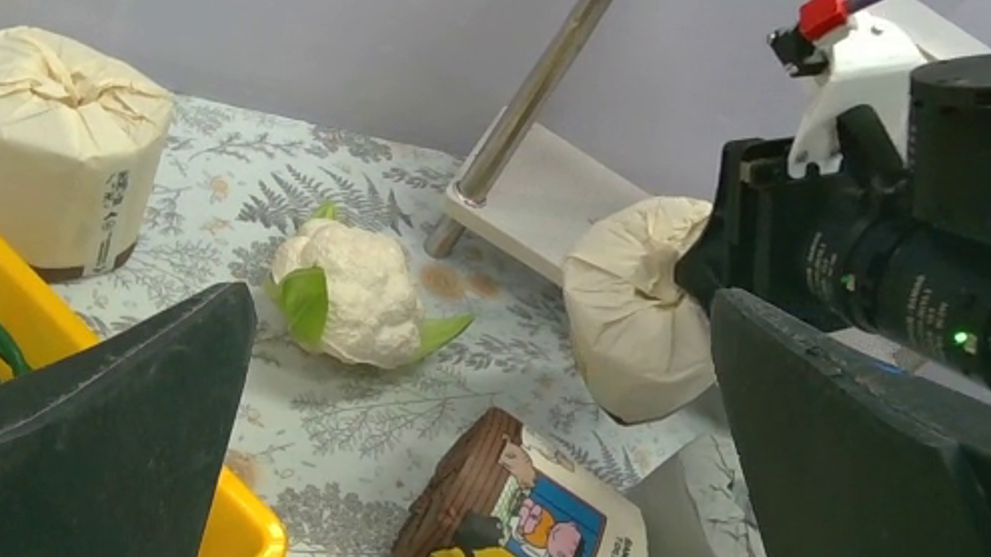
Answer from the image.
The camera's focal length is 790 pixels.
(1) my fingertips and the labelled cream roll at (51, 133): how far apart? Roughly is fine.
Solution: 36cm
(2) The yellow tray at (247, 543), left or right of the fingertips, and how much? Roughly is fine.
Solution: left 11cm
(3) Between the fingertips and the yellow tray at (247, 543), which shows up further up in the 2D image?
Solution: the fingertips
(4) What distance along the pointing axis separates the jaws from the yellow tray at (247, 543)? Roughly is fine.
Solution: 3cm
